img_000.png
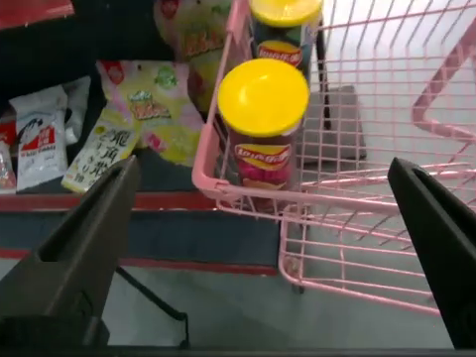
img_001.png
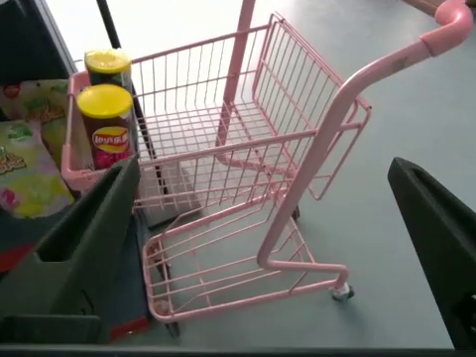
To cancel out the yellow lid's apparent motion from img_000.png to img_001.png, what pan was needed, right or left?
left
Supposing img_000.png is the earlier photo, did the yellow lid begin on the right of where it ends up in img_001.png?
yes
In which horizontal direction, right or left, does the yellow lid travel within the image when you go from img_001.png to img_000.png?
right
